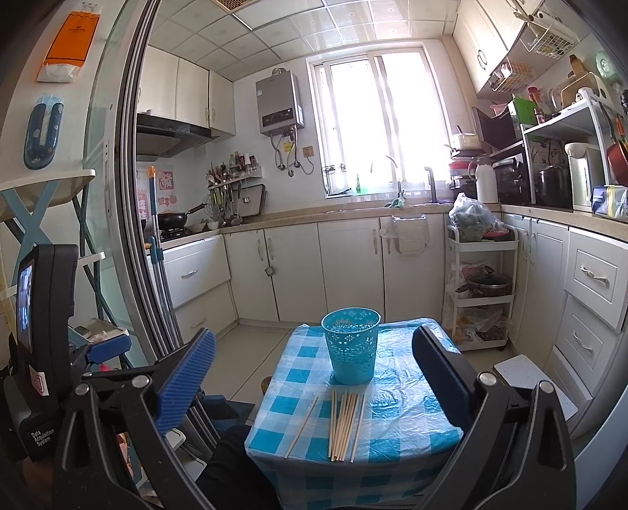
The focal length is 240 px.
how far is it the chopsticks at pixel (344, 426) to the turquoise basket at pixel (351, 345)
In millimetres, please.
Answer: Around 172 mm.
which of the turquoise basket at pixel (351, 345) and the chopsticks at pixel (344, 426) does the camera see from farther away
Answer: Looks like the turquoise basket.
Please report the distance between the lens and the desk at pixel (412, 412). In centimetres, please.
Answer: 38.9 cm from the camera.
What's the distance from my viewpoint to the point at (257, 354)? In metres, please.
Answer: The point at (257, 354) sits about 1.410 m away.
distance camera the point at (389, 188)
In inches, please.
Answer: It's roughly 69.5 in from the lens.
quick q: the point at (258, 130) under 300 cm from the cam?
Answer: Yes.
